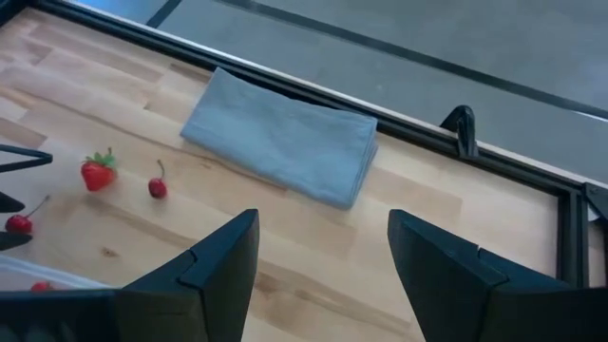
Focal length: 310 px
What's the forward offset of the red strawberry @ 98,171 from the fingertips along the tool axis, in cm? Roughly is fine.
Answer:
Looks like 24cm.
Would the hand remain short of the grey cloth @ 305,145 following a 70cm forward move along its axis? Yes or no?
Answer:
no
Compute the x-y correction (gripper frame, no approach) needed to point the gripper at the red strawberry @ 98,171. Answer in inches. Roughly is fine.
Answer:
It's 10in left and 3in down in the gripper's frame.
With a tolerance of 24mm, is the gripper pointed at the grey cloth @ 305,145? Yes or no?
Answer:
no
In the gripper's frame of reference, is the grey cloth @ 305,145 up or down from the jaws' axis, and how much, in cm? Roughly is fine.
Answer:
The TCP, moving up or down in gripper coordinates to center on the grey cloth @ 305,145, needs to go 6cm down.
